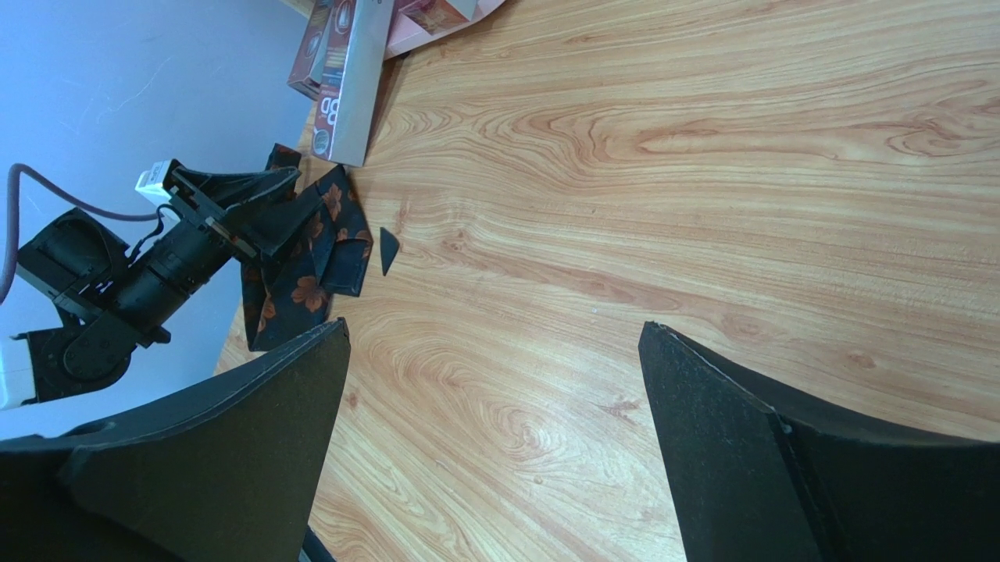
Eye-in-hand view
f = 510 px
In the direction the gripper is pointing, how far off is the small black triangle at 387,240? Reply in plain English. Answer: Around 249mm to go.
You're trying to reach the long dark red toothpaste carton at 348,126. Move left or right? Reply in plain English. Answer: Left for the long dark red toothpaste carton at 348,126.
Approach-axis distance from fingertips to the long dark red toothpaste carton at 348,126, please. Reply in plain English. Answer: 380mm in the pointing direction.
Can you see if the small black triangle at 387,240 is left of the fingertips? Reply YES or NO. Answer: YES.
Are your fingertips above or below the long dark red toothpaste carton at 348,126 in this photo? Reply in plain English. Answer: The fingertips appear below the long dark red toothpaste carton at 348,126 in the photo.
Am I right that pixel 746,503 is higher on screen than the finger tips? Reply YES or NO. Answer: NO.
